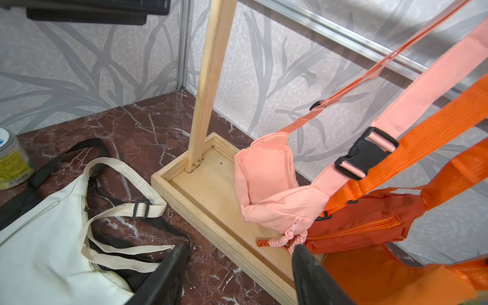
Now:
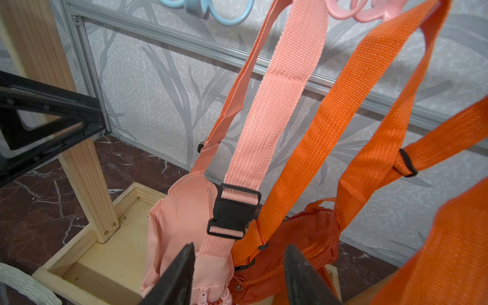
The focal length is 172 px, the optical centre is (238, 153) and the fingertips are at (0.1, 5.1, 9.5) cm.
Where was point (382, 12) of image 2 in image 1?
out of view
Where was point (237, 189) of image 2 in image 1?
[381, 134]
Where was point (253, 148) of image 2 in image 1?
[411, 102]
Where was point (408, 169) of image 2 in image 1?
out of view
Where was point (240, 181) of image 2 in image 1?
[386, 128]
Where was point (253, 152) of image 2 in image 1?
[409, 105]
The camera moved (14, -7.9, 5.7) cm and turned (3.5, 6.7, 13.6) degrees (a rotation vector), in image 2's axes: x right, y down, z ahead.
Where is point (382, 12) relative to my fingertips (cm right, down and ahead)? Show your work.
Same point in image 1: out of view, so can't triangulate
Estimated depth ≈ 13.3 cm
Right of the camera ≈ 11.2 cm
Down from the camera ≈ -10.2 cm
From the fingertips = (right, down, depth) - fingertips = (11.2, -10.2, 13.3) - (0.1, 5.1, 9.5) = (11.1, -15.3, 3.8) cm
Between the fingers? no
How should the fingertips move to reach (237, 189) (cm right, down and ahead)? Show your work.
Same point in image 1: (381, 134)
Lens distortion: small
With the camera's turn undone = (381, 134) rotated by (-3.5, -6.7, -13.6) degrees = (343, 118)
Parallax in x = 343 - 237 = 106 px
Pixels from centre = 343 - 238 = 105 px
Depth = (focal length × move right - pixels from centre × move ahead) / parallax = (172 × 14 - 105 × 5.7) / 106 = (2408 - 598.5) / 106 = 1809.5 / 106 = 17.1 cm
Right of the camera ≈ -0.1 cm
Down from the camera ≈ 3.3 cm
From the fingertips = (right, down, depth) - fingertips = (-0.1, 3.3, 17.1) - (0.1, 5.1, 9.5) = (-0.2, -1.8, 7.6) cm
Between the fingers? no
